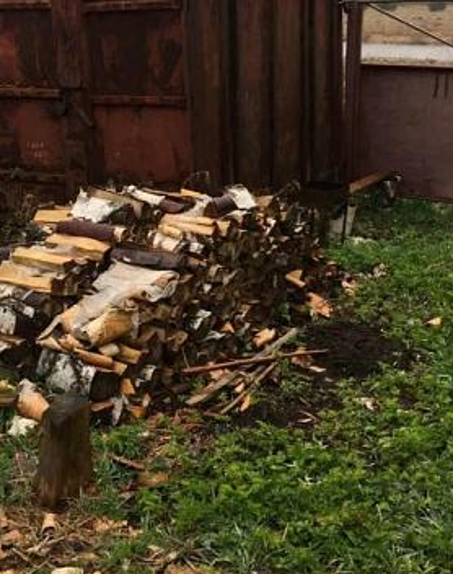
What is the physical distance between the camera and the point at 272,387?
5.05m

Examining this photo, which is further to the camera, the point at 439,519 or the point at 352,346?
the point at 352,346

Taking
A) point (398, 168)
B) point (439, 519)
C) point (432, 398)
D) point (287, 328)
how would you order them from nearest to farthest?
point (439, 519) → point (432, 398) → point (287, 328) → point (398, 168)

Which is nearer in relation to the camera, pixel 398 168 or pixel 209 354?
pixel 209 354

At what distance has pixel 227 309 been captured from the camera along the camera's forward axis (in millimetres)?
5548

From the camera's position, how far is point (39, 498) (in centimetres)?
375

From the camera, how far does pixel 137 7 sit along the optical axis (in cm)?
599

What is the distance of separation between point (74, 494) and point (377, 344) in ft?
8.54

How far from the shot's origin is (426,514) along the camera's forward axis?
3.75 meters

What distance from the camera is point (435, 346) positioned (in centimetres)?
554

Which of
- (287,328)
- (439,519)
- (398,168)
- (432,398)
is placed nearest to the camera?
(439,519)

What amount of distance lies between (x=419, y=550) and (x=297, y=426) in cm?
117

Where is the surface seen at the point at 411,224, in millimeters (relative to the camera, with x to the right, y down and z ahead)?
(2029, -693, 8899)

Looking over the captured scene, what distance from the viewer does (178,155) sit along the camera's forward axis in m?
6.28

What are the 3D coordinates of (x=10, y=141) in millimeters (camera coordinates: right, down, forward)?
(-1941, -1310, 7137)

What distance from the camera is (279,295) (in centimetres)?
629

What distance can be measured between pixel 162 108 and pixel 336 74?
3.12 meters

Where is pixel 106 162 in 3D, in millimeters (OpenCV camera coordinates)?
(-1003, -1044, 6685)

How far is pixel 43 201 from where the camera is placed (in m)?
7.14

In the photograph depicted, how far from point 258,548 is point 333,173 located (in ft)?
19.7

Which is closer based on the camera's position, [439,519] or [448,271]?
[439,519]

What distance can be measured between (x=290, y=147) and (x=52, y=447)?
4.94 metres

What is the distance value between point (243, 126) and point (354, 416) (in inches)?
125
